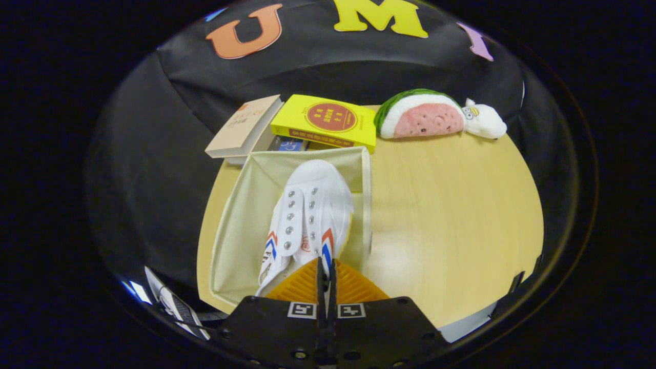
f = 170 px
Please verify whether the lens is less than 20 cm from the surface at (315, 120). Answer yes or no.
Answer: No.
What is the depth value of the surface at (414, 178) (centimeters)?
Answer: Approximately 33.4 cm.
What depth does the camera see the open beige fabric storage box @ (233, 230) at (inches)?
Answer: Approximately 8.3 in.
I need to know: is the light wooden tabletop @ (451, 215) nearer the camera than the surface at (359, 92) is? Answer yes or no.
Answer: Yes.
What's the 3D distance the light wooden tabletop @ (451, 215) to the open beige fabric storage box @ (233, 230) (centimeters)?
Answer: Approximately 40.3 cm.
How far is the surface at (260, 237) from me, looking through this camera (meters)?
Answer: Approximately 0.264 m.
